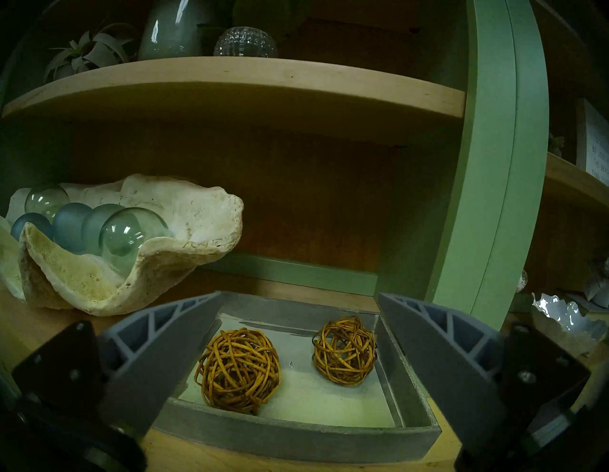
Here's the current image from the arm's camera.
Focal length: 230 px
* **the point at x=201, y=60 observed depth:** 22.1 centimeters
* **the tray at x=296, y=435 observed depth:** 16.4 centimeters
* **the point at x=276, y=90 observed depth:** 23.4 centimeters
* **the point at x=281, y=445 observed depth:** 16.8 centimeters
